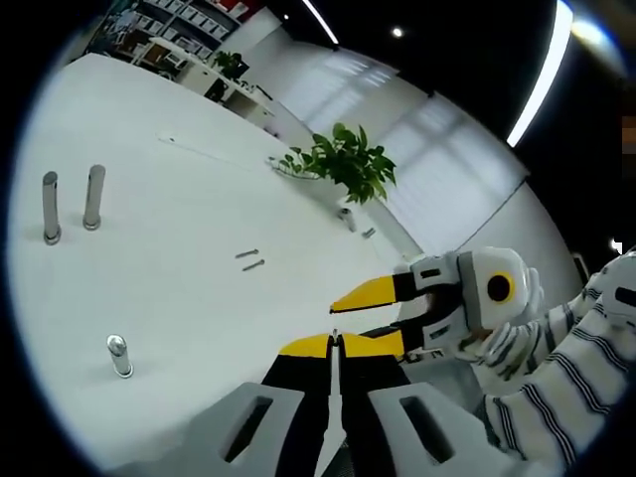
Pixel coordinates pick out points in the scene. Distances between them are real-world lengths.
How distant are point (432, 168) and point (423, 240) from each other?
908 mm

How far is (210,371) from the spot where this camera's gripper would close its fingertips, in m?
0.13

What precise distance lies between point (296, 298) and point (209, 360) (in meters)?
0.19

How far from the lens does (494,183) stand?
196.9 centimetres

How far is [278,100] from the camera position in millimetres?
3253

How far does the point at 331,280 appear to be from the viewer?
46.7 centimetres

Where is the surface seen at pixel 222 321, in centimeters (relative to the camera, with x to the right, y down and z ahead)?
(-11.8, 8.4, 19.2)

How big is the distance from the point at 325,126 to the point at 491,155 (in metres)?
2.41

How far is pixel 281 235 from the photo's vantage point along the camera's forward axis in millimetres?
433

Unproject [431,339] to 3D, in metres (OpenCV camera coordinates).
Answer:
(0.081, 0.078, 0.146)

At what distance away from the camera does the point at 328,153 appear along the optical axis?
2.524 feet

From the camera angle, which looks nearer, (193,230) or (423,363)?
(193,230)

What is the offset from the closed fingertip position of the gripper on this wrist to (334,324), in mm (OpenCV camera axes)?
(0, 85, 238)

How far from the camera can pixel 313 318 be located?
322mm

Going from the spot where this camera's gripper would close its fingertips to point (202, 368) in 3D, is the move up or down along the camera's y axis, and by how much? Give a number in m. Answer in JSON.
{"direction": "down", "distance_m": 0.053}

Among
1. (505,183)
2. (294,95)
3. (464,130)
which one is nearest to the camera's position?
(505,183)

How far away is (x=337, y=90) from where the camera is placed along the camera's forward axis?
110.88 inches

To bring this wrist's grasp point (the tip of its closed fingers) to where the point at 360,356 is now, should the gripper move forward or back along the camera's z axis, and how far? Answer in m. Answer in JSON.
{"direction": "back", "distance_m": 0.033}

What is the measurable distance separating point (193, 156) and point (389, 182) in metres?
2.42

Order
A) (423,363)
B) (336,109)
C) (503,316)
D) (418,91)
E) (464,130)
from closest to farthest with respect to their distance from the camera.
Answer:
(503,316) < (423,363) < (464,130) < (418,91) < (336,109)

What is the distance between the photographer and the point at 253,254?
31.6cm

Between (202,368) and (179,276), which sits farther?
(179,276)

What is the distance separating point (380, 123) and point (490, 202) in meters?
1.79

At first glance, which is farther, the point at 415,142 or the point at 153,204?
the point at 415,142

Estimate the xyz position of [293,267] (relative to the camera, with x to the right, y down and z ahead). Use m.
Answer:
(-0.072, 0.045, 0.382)

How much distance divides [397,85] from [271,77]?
278.7 cm

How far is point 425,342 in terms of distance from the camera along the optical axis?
0.468 ft
